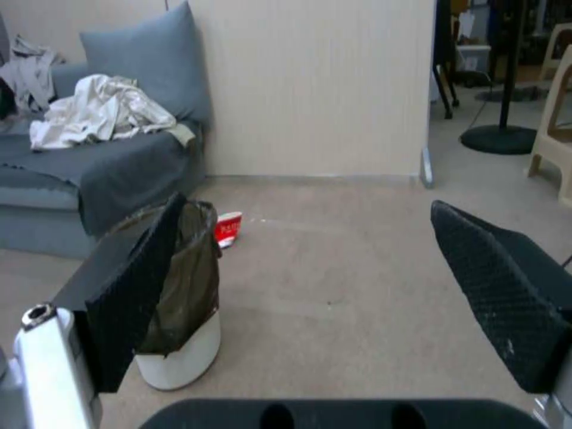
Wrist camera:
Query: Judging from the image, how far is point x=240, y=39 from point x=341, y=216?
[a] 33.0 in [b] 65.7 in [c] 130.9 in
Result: [a]
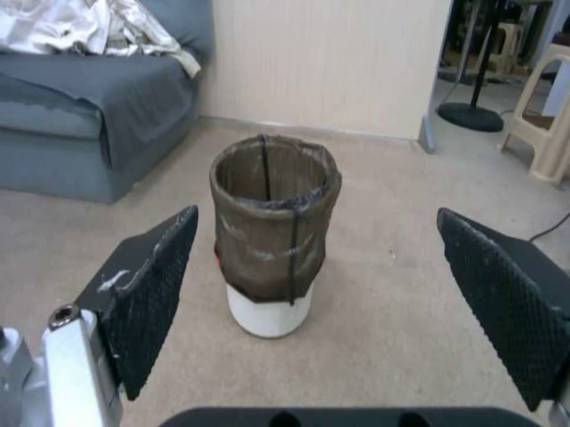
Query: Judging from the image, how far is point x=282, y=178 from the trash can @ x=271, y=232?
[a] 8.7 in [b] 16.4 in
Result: [a]
